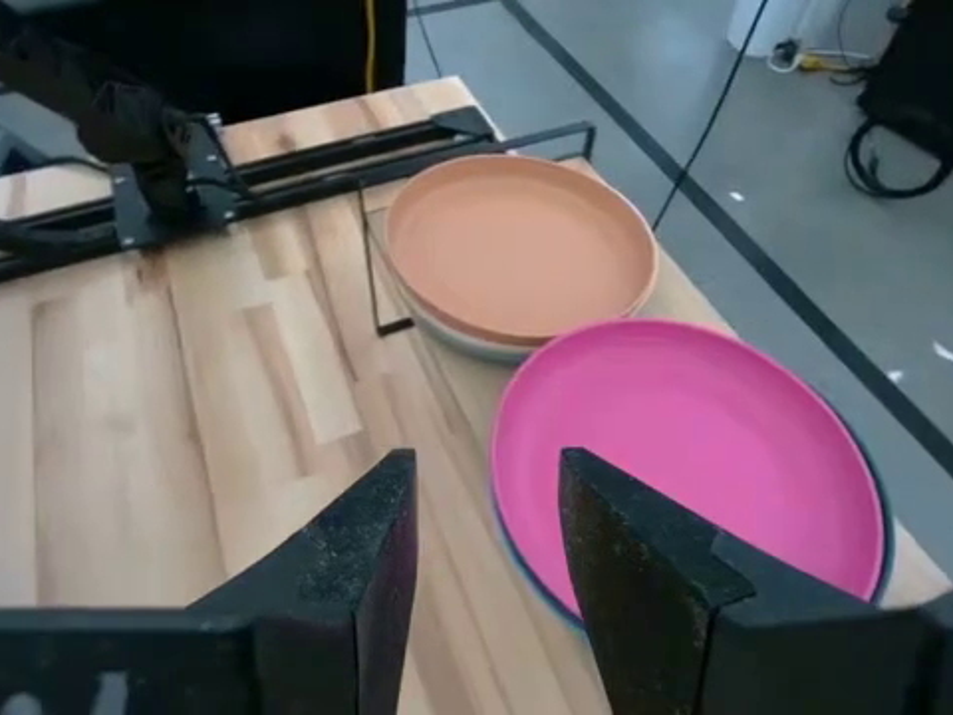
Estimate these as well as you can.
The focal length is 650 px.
To bring the magenta pink plate at (689, 477) to the peach-tan plate at (521, 243), should the robot move it toward the left or the right side of the image?
[A] left
[B] right
[A] left
Looking at the picture, is the peach-tan plate at (521, 243) down or up from the magenta pink plate at (689, 477)? Just say which.
[A] down
[B] up
[B] up
Hey, if I nudge the gripper 0.8 metres forward, are the fingertips going to end up past the peach-tan plate at (521, 243)?
[A] No
[B] Yes
[B] Yes
